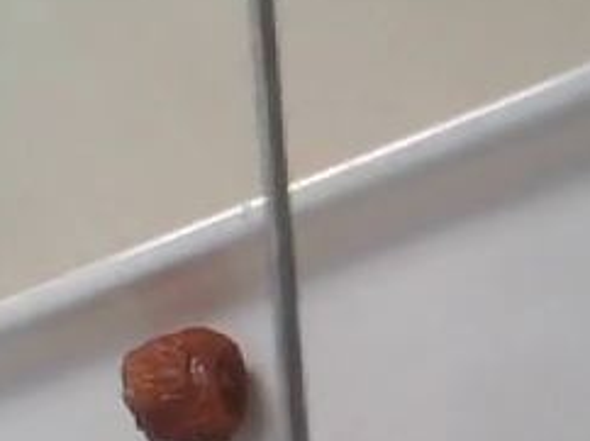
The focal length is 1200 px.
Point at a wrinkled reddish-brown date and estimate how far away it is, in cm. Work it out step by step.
Location: (186, 378)
Endpoints: (123, 388), (247, 388)
Size in the image = 247 - 123 = 124 px
Real size ≈ 2.5 cm
Distance from the camera = focal length * real size / size in the image = 1200 * 2.5 / 124 = 24.2 cm
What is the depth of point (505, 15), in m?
0.246
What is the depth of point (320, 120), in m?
0.254
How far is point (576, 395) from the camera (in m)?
0.244
